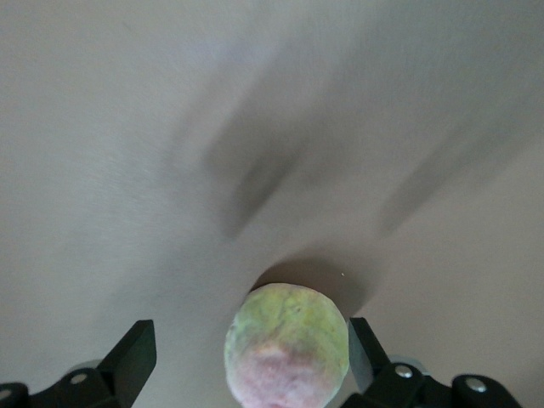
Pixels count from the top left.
1. Depth to the spot at x=167, y=349, please. In centimeters, please.
25.5 cm.
2. Checking: how far is the yellowish fruit at x=287, y=348 from my camera right now (centimeters)?
18.4 cm.
3. For this image, determine the depth of the spot at x=502, y=312. In centimeters, please.
23.7 cm.
4. Estimate depth: the spot at x=433, y=161. In centimeters, please.
19.0 cm.
5. What's the distance to the spot at x=361, y=179 from the camera position (centimeters)?
19.4 cm.
6. Less than 10 cm from the camera: is that where the spot at x=78, y=191 is?
Nope.
7. Camera-to-spot at x=248, y=297 range (centimeters)?
22.4 cm.
